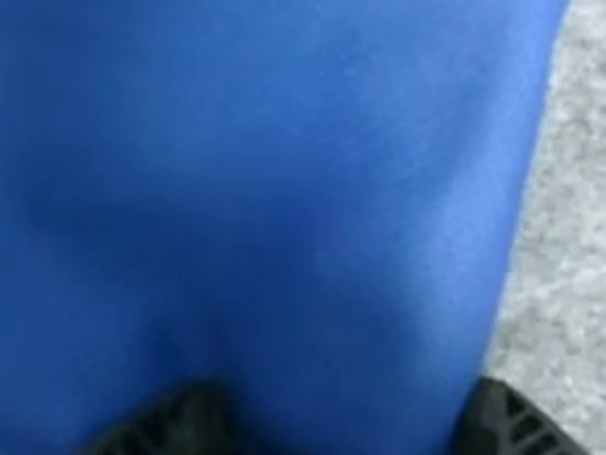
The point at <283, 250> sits 4.7 inches from the camera.
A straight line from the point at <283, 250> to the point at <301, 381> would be 0.7 inches long.
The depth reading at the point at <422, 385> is 4.4 inches.
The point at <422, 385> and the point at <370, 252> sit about 0.7 inches from each other.
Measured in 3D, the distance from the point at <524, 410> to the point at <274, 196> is 1.6 inches.
